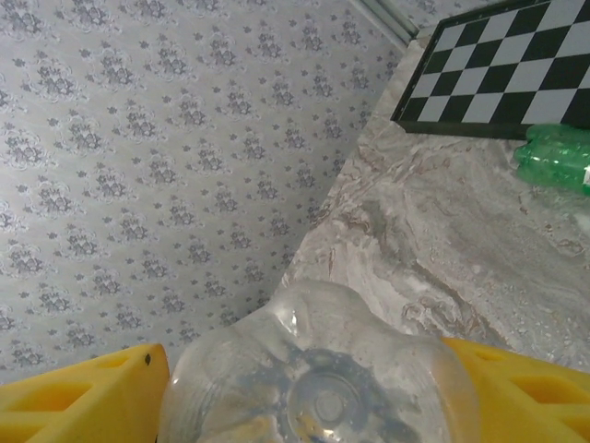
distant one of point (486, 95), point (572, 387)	Point (486, 95).
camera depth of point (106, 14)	53.5 centimetres.
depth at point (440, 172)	51.2 centimetres.
